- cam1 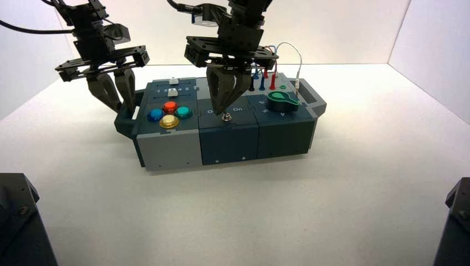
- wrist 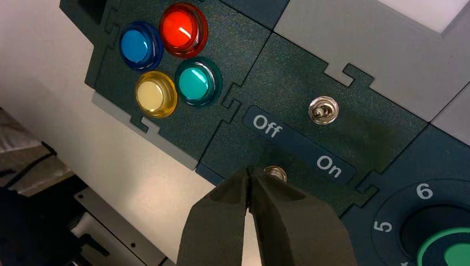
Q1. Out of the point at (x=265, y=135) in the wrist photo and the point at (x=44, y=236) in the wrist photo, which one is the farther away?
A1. The point at (x=44, y=236) in the wrist photo, it's more distant.

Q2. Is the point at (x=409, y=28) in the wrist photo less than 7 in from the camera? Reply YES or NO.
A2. YES

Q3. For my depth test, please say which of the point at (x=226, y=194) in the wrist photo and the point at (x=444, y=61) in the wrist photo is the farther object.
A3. I think the point at (x=444, y=61) in the wrist photo.

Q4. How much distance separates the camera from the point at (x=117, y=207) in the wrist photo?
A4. I'd say 13.2 in.

